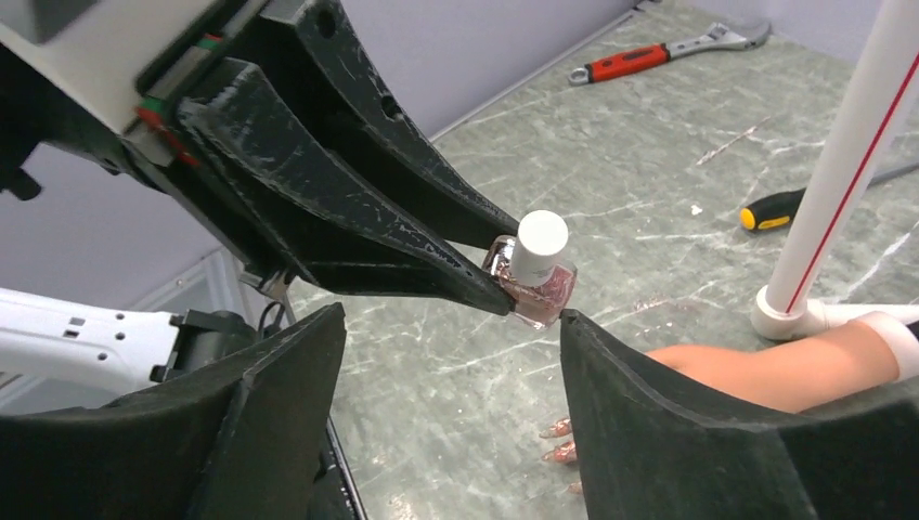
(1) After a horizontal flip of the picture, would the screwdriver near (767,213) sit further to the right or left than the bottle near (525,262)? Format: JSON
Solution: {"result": "left"}
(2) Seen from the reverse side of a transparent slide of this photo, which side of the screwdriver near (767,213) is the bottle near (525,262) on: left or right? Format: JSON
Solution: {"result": "right"}
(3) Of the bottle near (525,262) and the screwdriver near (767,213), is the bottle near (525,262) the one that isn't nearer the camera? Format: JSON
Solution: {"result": "no"}
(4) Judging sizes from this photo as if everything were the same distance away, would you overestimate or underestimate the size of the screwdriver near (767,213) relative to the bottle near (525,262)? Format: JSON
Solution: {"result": "underestimate"}
